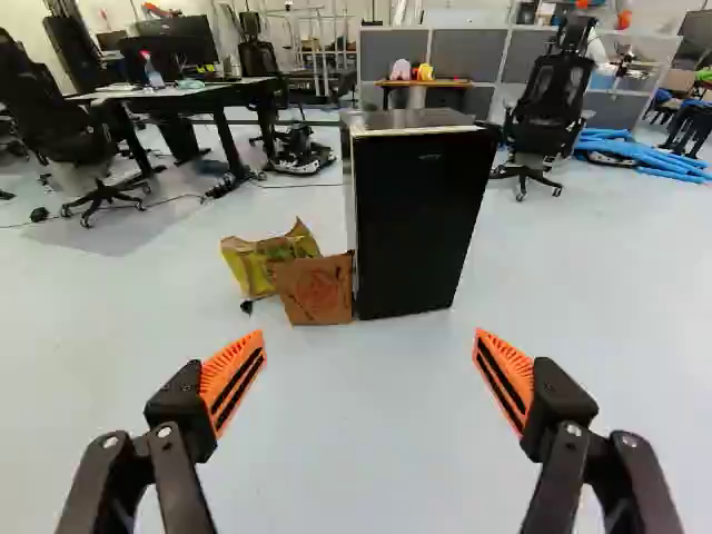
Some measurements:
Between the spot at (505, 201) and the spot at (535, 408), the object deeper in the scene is the spot at (505, 201).
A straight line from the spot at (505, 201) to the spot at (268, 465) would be 7.6 feet long.
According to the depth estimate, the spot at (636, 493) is 0.3 feet from the camera.
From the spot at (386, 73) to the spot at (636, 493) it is 12.4 feet.
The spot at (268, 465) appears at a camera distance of 2.7 feet.
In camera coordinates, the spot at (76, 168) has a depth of 6.2 feet.
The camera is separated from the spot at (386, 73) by 9.9 feet.
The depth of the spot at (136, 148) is 8.3 feet.
